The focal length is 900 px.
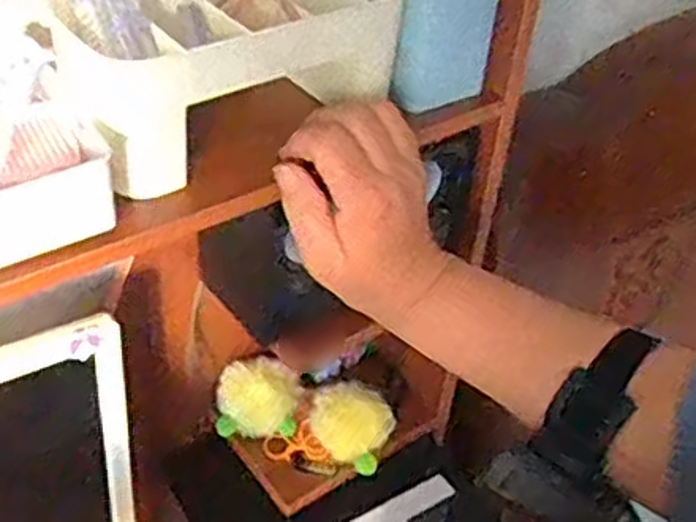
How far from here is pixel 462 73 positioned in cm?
59.4

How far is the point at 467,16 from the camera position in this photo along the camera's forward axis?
0.562m

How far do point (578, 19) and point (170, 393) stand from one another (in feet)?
1.874

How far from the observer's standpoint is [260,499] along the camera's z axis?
767 millimetres

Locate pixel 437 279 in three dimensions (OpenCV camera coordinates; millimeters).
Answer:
(50, 9, 526)

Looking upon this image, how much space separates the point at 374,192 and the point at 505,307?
0.105m

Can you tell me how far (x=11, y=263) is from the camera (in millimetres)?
433

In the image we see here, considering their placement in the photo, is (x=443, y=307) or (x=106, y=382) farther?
(x=106, y=382)

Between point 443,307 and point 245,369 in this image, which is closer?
point 443,307

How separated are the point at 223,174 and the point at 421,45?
16.8cm

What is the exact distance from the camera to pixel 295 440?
76.6 cm

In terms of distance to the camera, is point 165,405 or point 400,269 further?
point 165,405

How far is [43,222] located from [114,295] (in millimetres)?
179

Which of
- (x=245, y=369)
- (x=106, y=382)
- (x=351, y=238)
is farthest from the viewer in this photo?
(x=245, y=369)

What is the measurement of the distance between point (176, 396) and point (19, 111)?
33.5 cm

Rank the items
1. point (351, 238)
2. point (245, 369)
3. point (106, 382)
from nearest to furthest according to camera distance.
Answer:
point (351, 238)
point (106, 382)
point (245, 369)

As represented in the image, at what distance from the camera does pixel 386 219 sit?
0.510m

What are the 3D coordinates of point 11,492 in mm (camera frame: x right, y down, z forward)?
(-240, 163, 650)

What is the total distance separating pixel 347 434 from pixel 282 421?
0.179ft

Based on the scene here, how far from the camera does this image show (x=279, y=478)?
750mm

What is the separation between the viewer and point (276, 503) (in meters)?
0.747

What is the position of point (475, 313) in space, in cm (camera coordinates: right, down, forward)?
(7.2, 2.9, 53.0)

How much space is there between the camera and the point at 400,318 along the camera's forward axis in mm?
534
